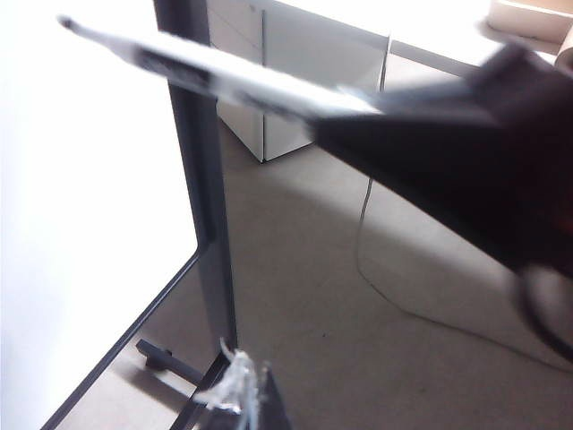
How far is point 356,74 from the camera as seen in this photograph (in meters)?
1.36

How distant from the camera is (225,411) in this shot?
3.12 inches

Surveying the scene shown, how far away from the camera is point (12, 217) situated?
0.23 m

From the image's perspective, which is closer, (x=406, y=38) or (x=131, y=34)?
(x=131, y=34)

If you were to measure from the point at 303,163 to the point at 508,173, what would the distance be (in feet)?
4.46

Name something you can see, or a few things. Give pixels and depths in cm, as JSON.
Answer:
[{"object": "floor", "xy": [357, 339], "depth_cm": 104.3}, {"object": "pen", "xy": [206, 72], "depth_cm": 13.9}]

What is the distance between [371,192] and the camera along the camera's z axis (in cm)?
139.7

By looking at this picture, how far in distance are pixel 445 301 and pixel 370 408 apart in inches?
14.63

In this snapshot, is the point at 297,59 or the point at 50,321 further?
the point at 297,59

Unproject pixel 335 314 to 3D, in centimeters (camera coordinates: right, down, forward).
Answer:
(11.0, 26.4, 108.4)

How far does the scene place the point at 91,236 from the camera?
11.27 inches

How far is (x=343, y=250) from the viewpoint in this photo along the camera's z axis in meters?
1.23

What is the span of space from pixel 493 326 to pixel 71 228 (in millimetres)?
1103

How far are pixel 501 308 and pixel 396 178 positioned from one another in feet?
3.79

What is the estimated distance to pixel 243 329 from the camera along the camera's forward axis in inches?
40.91

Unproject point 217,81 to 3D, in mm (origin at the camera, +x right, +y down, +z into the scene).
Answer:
(-27, -47, 141)

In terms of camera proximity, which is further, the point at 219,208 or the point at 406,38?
the point at 406,38

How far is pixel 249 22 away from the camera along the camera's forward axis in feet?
3.66
